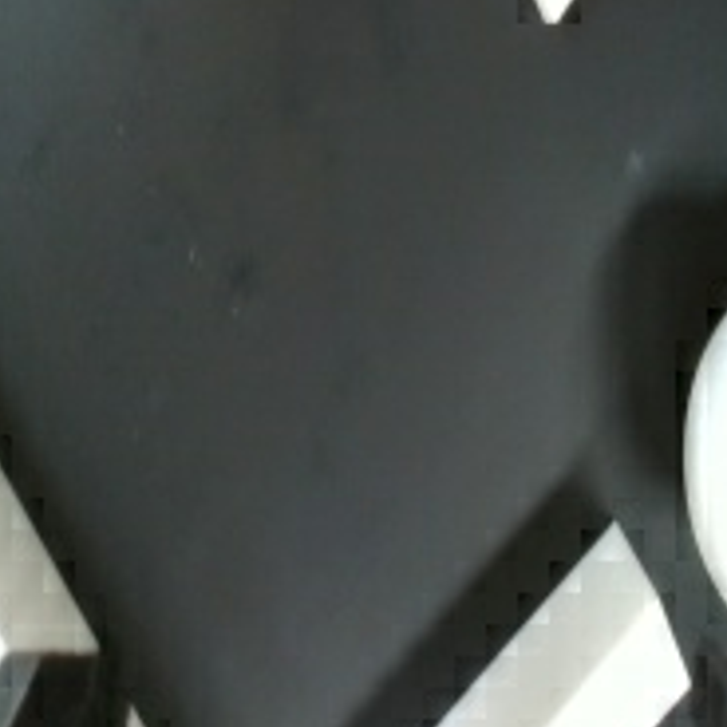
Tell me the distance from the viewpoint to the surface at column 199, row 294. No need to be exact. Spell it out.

one hundred ninety-one millimetres

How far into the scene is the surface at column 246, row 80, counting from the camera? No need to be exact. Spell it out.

one hundred eighty-one millimetres

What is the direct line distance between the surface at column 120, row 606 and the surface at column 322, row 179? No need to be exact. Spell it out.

one hundred three millimetres

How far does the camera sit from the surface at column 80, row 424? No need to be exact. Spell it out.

one hundred ninety-six millimetres

